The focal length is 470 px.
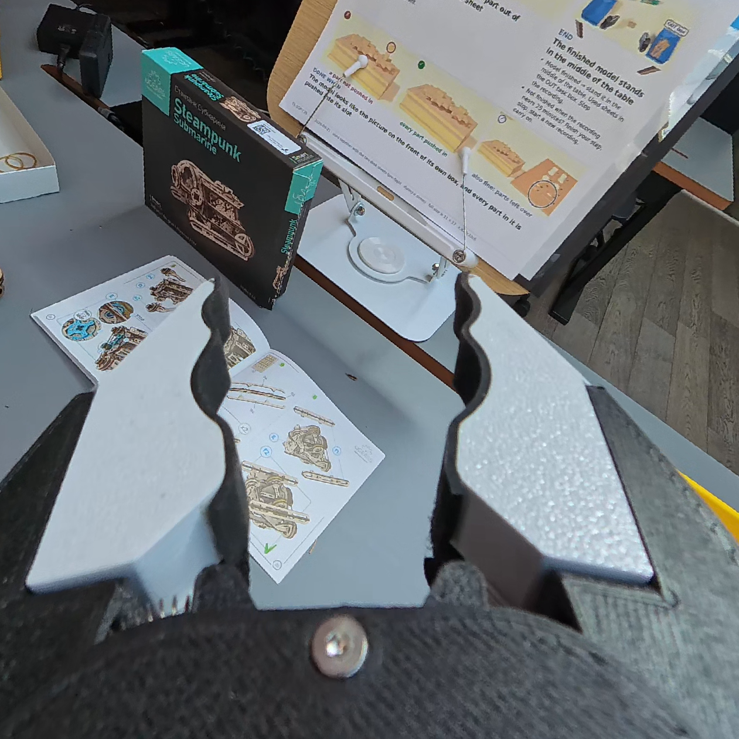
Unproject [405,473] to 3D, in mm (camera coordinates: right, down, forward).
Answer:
(31, 90, 441)

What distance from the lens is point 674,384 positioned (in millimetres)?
2006

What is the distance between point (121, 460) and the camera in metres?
0.076

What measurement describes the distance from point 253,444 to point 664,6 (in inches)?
17.45

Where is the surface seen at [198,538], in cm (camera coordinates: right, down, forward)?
(-2.5, 2.4, 7.0)

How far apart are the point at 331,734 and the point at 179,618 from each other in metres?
0.020

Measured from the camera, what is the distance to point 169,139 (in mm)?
415

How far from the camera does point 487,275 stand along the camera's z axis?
1.389 ft

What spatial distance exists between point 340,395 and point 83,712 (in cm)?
41.3

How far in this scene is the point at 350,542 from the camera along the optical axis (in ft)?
1.276

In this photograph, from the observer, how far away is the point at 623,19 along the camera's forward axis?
12.72 inches

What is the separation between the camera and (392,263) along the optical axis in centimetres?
58.2

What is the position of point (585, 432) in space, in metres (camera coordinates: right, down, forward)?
(0.036, 0.010, 0.084)

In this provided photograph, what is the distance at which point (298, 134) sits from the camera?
1.468 ft

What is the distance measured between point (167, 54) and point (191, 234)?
0.551 ft

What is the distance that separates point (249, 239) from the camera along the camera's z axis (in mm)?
429

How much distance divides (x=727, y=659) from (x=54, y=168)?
585 millimetres

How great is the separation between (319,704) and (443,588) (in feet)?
0.066
